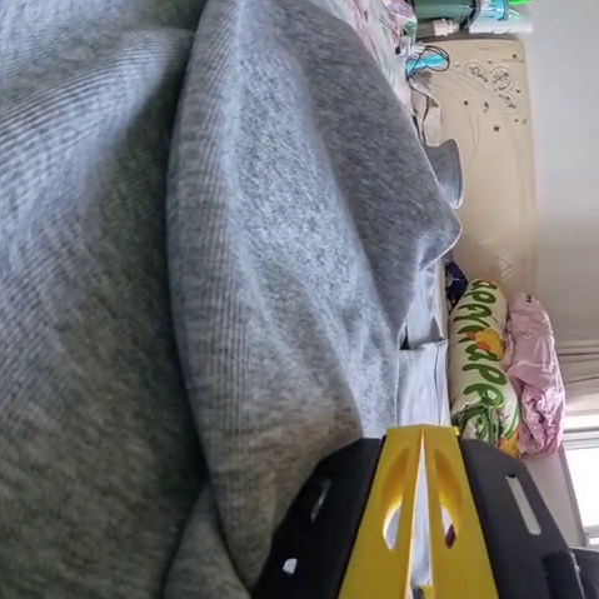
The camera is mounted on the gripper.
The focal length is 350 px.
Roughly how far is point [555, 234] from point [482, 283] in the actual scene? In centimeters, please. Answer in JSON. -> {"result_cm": 71.2}
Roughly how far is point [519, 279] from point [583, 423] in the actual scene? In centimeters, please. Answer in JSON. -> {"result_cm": 111.2}
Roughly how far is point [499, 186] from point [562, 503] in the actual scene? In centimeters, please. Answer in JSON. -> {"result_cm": 192.7}
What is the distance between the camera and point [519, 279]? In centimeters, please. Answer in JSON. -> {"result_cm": 220.6}
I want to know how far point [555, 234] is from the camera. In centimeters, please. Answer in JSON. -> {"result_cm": 200.7}
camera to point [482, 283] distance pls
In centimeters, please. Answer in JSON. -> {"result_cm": 197.2}
